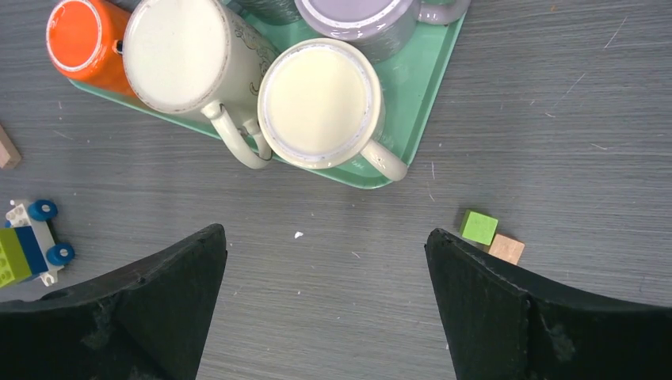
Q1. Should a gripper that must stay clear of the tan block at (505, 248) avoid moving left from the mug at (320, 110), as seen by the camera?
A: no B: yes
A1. A: no

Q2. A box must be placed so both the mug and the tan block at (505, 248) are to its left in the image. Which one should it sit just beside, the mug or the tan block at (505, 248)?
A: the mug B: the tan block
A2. B: the tan block

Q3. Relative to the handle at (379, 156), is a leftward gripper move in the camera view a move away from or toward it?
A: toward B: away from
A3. B: away from

